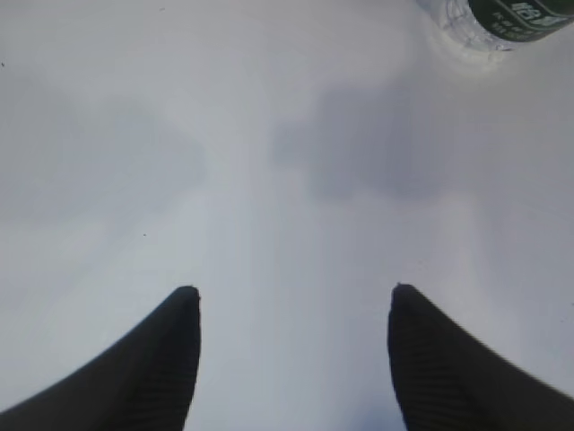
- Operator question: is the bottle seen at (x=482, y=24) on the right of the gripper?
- Yep
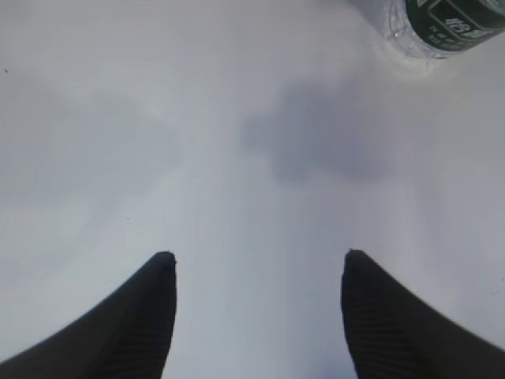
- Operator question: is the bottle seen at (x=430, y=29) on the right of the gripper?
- Yep
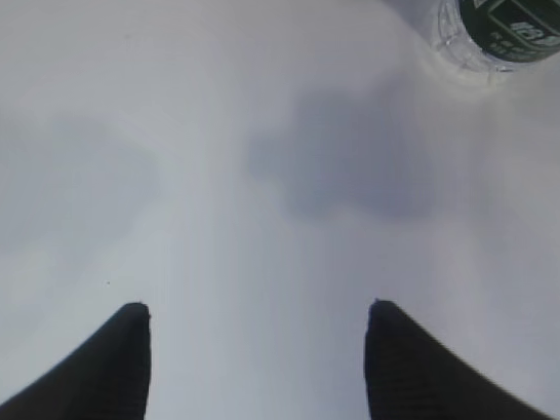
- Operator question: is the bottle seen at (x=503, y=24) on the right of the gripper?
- Yep
